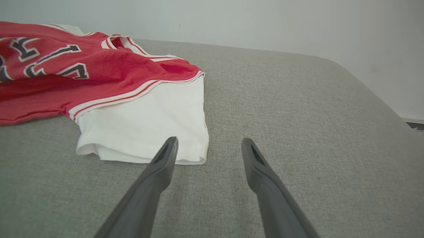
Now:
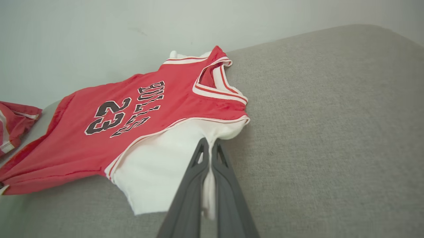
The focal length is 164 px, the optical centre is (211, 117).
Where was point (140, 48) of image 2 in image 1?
[122, 13]
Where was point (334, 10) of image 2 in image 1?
[307, 43]
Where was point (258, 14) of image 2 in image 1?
[247, 24]
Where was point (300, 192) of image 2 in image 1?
[268, 162]
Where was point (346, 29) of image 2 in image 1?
[316, 57]
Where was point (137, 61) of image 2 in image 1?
[114, 27]
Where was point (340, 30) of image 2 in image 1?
[311, 56]
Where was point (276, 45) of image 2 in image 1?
[259, 50]
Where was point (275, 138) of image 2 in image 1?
[251, 116]
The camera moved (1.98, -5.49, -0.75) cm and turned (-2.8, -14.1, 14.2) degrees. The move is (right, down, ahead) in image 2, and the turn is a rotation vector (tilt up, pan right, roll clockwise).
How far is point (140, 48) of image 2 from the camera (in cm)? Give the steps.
Match in image 1: (122, 13)
Lens distortion: small
Corrected for the turn = (122, 13) rotated by (2.8, 14.1, -14.2) degrees = (146, 32)
Shift in y = 32 − 48 = -16 px
Pixels from centre = 32 − 117 = -85 px
Depth = (focal length × move down − pixels from centre × move ahead) / shift = (164 × (-5.49) − (-85) × (-0.75)) / (-16) = (-900.36 − 63.75) / (-16) = -964.11 / (-16) = 60.3 cm
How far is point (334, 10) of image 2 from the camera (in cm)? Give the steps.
Match in image 1: (307, 43)
Lens distortion: too large to triangulate
Depth ≈ 46.9 cm
